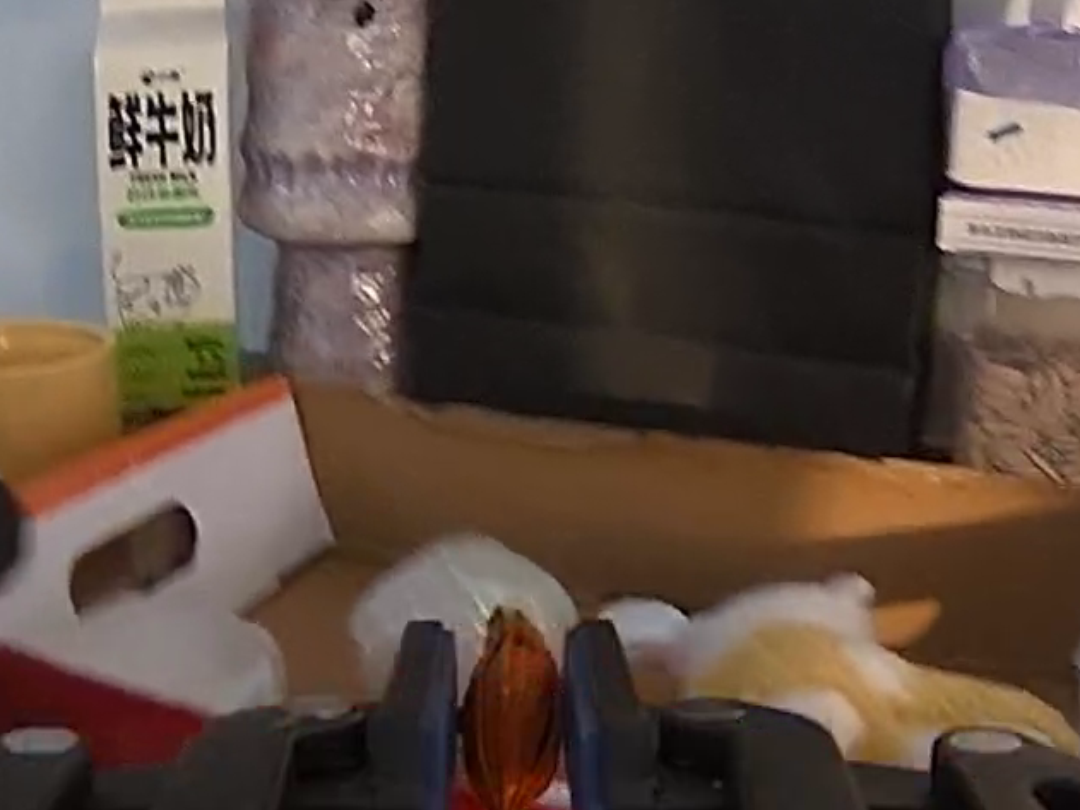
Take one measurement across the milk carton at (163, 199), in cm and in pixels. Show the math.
Physical span ≈ 7.0 cm
Edges: (101, 201), (231, 197)
Span in pixels = √((231 - 101)² + (201 - 197)²) = 130 px
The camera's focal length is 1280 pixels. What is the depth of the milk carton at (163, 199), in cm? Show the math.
Distance = focal length × physical span / span in pixels = 1280 × 7.0 / 130 = 68.9 cm
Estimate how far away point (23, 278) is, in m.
0.95
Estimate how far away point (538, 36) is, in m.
0.62
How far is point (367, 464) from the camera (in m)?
0.49
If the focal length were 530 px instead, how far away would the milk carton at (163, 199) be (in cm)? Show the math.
Distance = focal length × physical span / span in pixels = 530 × 7.0 / 130 = 28.5 cm
